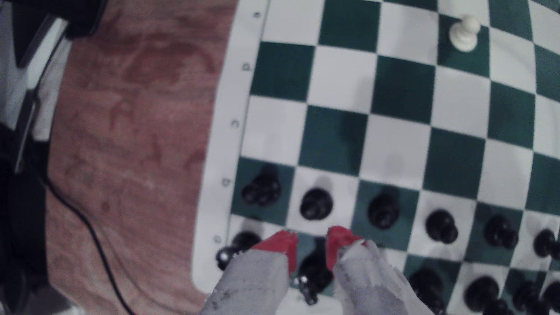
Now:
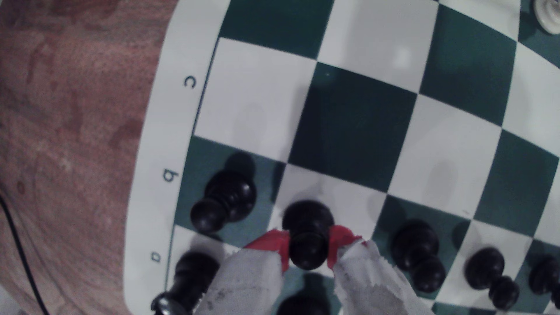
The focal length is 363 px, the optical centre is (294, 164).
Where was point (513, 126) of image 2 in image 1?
[440, 124]
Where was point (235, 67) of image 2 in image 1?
[261, 113]
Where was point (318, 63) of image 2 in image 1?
[308, 105]
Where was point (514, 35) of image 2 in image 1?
[434, 62]
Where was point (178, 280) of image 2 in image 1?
[233, 244]
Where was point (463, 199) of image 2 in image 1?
[411, 177]
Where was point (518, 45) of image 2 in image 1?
[437, 68]
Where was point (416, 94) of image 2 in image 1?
[367, 115]
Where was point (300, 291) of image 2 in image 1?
[313, 250]
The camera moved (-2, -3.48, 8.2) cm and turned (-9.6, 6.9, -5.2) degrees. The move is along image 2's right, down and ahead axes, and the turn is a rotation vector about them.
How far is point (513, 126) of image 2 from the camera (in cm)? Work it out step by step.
Match in image 1: (440, 124)
Lens distortion: too large to triangulate
Depth by eye ~ 11.4 cm
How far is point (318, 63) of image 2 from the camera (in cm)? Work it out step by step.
Match in image 1: (308, 105)
Lens distortion: small
Without the rotation = (308, 105) rotated by (9.6, -6.9, 5.2) degrees = (272, 40)
Shift in x = 272 - 318 = -46 px
Pixels from centre = 272 - 294 = -22 px
Depth = (focal length * move right - pixels from centre * move ahead) / shift = (363 * (-2) - (-22) * 8.2) / (-46) = (-726 - (-180.4)) / (-46) = -545.6 / (-46) = 11.9 cm
